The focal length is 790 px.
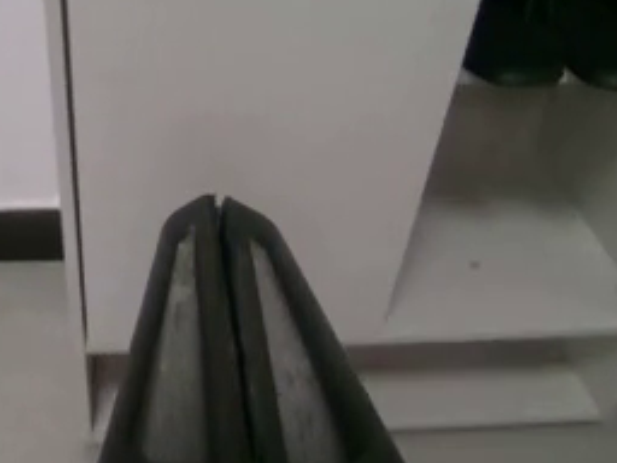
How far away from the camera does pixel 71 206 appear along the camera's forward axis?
58.1 centimetres

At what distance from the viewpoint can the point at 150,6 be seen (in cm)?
50.1

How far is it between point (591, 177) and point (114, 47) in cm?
61.1

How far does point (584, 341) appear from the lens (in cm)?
94.4

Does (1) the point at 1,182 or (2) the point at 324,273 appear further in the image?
(1) the point at 1,182

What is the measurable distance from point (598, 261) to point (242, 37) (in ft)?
1.745

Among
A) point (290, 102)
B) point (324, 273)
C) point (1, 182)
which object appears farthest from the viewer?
point (1, 182)

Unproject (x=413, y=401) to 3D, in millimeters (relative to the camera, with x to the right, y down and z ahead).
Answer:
(110, 187, 897)

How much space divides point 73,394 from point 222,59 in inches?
18.88

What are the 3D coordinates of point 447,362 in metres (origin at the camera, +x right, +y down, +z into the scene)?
(0.154, 0.152, 0.950)

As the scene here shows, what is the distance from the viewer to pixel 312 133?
0.600 metres

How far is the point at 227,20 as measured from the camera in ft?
1.718

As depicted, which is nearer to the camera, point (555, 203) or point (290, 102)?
point (290, 102)

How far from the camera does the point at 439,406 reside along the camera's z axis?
2.970 feet

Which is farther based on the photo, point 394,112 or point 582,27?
point 582,27

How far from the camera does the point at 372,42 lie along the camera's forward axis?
56.2cm

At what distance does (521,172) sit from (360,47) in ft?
1.614

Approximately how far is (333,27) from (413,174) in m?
0.151

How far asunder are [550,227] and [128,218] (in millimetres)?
516

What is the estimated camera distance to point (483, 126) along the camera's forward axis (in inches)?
40.23

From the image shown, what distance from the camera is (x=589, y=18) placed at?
75.2cm

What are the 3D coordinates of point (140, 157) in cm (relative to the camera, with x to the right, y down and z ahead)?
(-12.5, -5.5, 57.5)

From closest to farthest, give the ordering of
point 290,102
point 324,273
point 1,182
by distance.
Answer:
point 290,102
point 324,273
point 1,182
